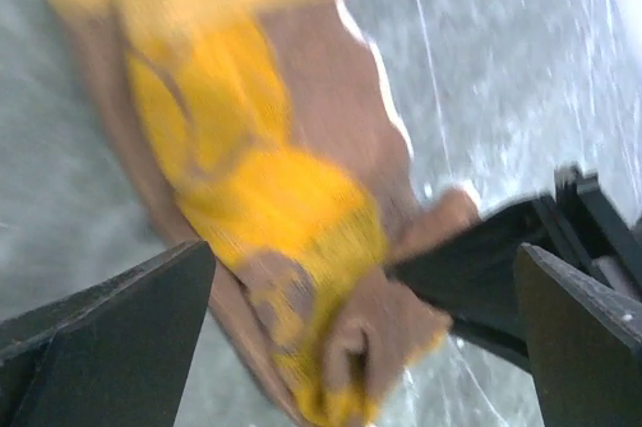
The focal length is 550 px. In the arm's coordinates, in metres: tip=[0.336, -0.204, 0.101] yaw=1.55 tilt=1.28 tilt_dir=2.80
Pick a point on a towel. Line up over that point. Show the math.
Towel: at (232, 73)
Spot straight below the gripper: (194, 273)
Offset right in the image ≈ -0.005 m (as if seen from straight overhead; perspective puts the point's pixel right of the landing spot)
Offset up in the image ≈ 0.075 m
Image right, in the arm's axes = (cos(yaw), sin(yaw)) = (cos(1.55), sin(1.55)) = (0.021, 1.000)
Image up, in the arm's axes = (-sin(yaw), cos(yaw)) = (-1.000, 0.021)
Move = offset right · image right + offset up · image up = -0.005 · (0.021, 1.000) + 0.075 · (-1.000, 0.021) = (-0.075, -0.003) m
New position = tip + move = (0.336, -0.204) + (-0.075, -0.003) = (0.261, -0.207) m
Distance to move = √((-0.075)² + (-0.003)²) = 0.075 m
Lined up before the move (within 0.02 m)? 0.075 ≥ 0.02, so no
